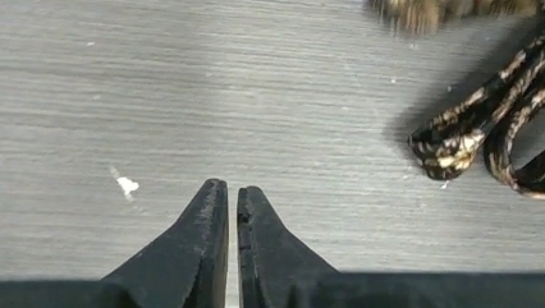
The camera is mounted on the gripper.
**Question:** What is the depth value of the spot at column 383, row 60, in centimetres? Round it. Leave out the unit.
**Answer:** 32

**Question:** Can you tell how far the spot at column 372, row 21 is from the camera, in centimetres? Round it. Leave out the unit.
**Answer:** 32

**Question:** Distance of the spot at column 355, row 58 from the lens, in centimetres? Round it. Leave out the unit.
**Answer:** 32

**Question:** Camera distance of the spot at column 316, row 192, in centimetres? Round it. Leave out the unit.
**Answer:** 33

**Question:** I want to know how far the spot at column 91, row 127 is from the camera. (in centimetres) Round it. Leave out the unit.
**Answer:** 31

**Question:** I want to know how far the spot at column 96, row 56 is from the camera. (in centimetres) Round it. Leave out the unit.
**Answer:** 30

